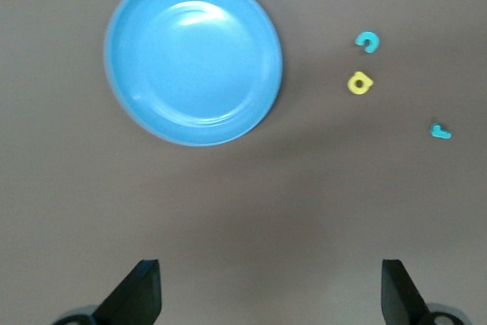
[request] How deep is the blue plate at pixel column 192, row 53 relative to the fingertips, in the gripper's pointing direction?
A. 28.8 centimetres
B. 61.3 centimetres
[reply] A
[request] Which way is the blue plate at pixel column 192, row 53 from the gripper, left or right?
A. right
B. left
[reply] B
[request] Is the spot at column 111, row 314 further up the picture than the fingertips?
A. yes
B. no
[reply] B
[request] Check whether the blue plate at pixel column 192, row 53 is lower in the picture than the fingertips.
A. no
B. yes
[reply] A
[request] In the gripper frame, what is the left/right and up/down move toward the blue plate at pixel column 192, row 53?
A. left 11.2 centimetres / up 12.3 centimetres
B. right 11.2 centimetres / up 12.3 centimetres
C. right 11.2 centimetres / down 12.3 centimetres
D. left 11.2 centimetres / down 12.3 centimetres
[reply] A
